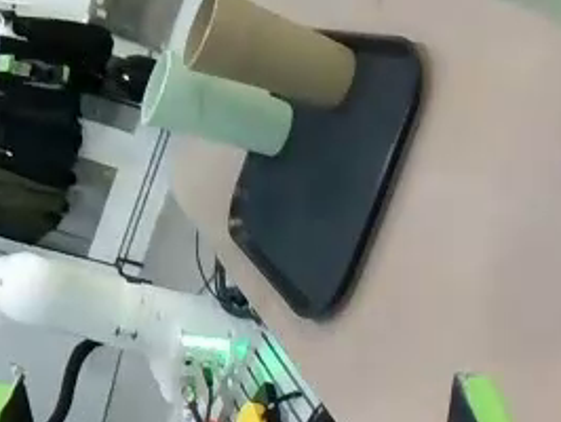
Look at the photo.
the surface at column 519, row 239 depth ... 46.6 cm
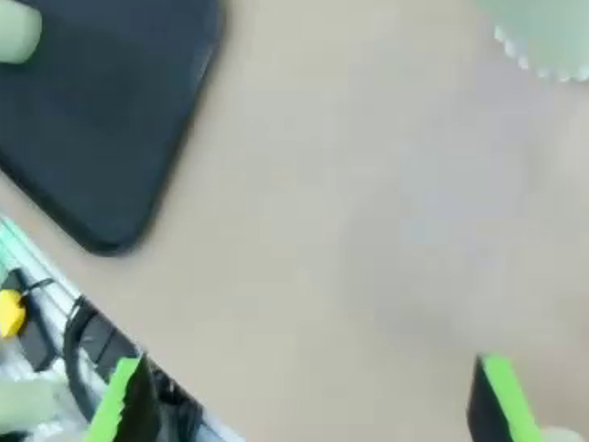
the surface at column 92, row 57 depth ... 51.1 cm
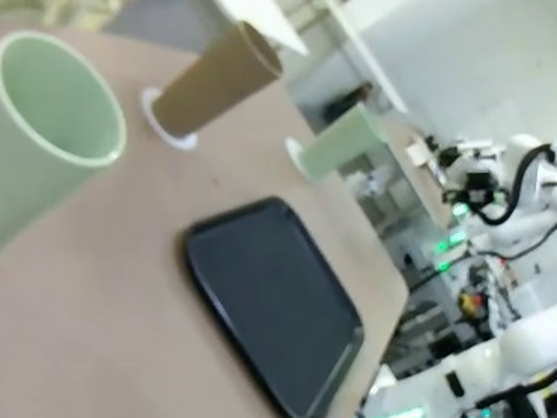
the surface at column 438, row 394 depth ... 101.2 cm
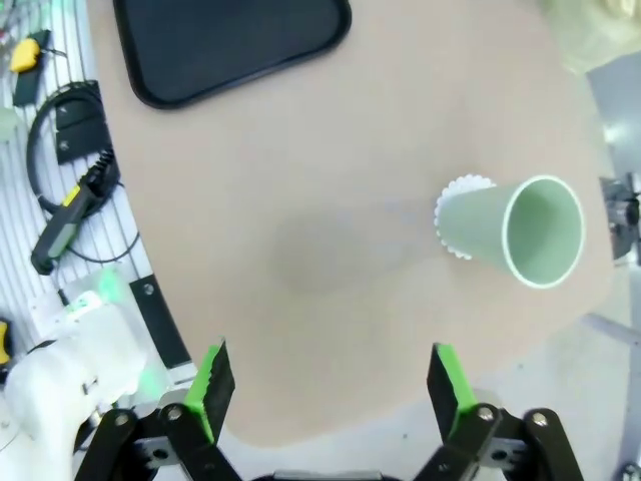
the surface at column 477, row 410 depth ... 9.9 cm
